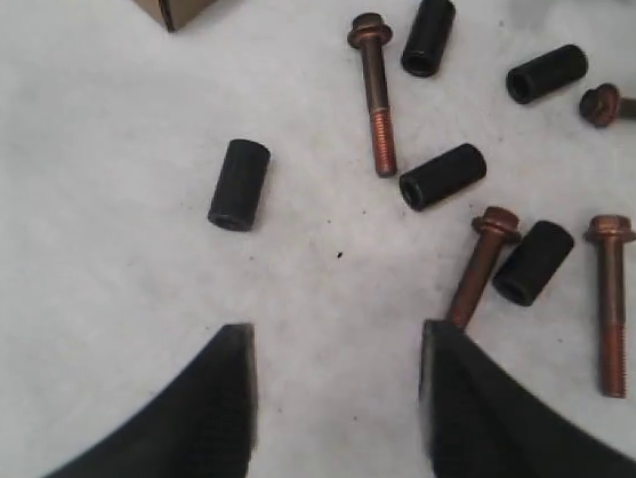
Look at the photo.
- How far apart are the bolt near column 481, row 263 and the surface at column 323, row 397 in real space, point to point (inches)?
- It comes to 3.1 inches.
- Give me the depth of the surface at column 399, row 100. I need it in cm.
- The surface at column 399, row 100 sits about 24.5 centimeters away.
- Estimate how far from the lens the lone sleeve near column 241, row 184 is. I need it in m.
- About 0.211 meters.
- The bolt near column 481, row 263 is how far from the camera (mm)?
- The depth is 220 millimeters.
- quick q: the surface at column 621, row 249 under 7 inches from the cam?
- No.
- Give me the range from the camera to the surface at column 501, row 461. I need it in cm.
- Around 7.3 centimeters.
